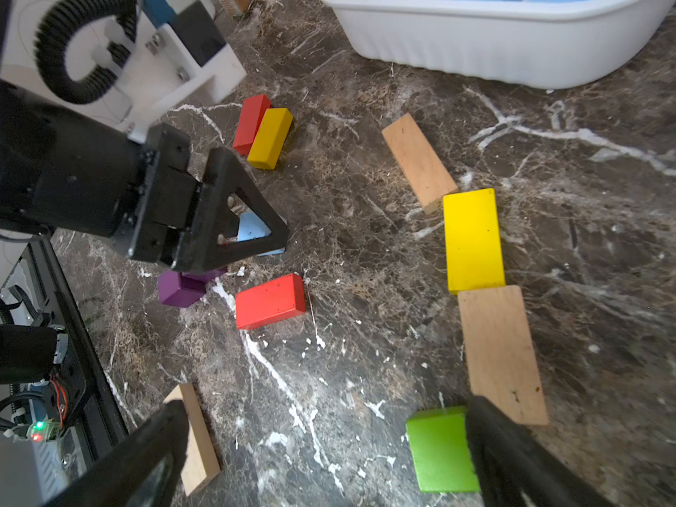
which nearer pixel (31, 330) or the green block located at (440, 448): The green block located at (440, 448)
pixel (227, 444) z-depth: 23 cm
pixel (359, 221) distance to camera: 23 cm
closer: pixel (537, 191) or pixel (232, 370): Pixel (537, 191)
